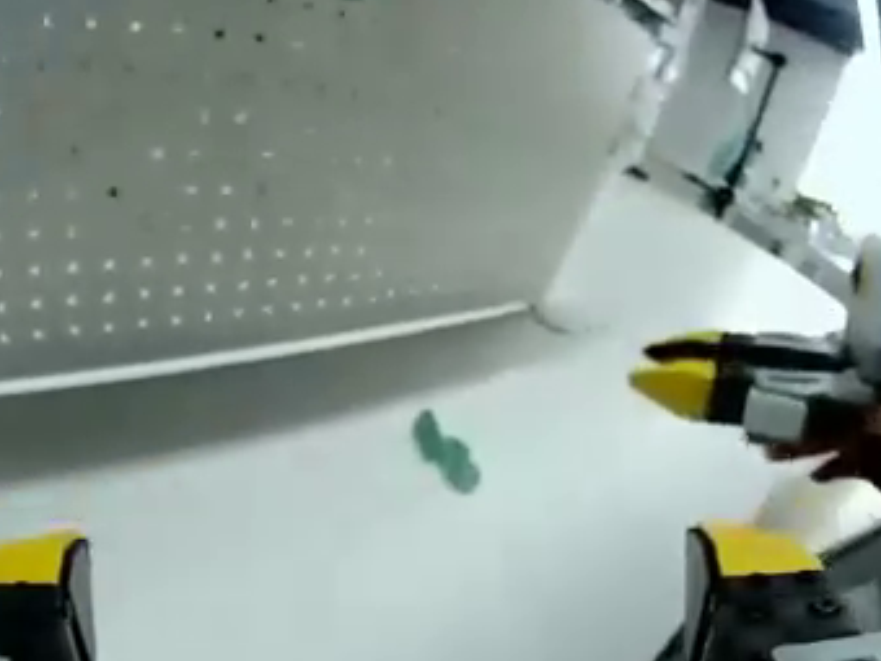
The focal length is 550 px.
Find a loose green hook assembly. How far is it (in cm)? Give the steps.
Position in the image: (446, 449)
Endpoints: (413, 420), (478, 484)
Apparent span = sqrt((478 - 413)^2 + (484 - 420)^2) = 91 px
Actual span: about 7.2 cm
Depth = focal length * actual span / apparent span = 550 * 7.2 / 91 = 43.5 cm
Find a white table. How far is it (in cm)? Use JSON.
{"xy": [273, 659], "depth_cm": 24.1}
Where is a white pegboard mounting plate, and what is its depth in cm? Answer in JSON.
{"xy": [169, 141], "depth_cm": 31.1}
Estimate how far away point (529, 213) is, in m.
0.57
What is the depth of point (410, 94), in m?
0.40
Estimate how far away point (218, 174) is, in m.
0.34
